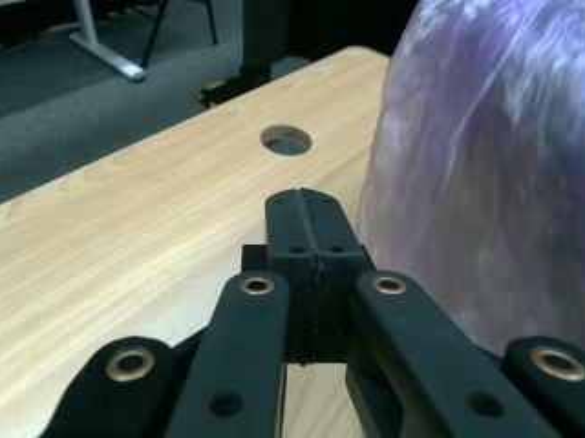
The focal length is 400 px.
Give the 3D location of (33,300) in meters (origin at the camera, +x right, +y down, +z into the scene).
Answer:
(-0.160, 0.050, 0.234)

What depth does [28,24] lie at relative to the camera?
1.67 metres

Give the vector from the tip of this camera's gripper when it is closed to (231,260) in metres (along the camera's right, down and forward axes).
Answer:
(-0.045, 0.021, 0.162)

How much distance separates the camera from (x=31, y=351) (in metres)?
0.21

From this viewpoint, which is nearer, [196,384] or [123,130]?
[196,384]

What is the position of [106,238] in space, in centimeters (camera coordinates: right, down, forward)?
(-13.2, 1.4, 27.4)

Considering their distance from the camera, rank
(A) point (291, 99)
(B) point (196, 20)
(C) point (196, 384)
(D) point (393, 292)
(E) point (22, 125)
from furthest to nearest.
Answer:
(B) point (196, 20), (E) point (22, 125), (A) point (291, 99), (D) point (393, 292), (C) point (196, 384)

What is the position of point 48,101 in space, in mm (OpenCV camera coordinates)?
(-922, -446, 1433)

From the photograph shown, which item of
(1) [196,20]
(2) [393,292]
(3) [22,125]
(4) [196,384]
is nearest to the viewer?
(4) [196,384]

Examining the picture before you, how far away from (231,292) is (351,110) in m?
0.40

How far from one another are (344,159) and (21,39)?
1955 millimetres

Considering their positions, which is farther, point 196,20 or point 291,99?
point 196,20

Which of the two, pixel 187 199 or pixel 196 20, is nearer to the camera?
pixel 187 199

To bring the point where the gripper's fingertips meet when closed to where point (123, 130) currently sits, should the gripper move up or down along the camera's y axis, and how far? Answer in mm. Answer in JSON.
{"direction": "up", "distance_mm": 325}

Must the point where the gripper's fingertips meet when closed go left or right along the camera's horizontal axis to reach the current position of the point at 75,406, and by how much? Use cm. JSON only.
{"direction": "left", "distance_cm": 3.0}

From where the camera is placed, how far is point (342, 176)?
0.36 meters

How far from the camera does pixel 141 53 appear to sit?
174.9 cm

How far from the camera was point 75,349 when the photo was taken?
0.22 m

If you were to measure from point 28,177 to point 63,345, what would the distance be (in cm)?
117.3

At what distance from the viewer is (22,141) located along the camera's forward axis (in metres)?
1.26

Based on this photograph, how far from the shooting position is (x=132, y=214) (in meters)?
0.29

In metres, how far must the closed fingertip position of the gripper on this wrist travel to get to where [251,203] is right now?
0.21

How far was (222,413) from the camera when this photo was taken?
0.05 meters

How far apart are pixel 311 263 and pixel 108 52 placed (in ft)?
6.32

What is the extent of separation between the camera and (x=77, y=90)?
1509 mm

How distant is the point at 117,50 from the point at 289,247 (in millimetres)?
1995
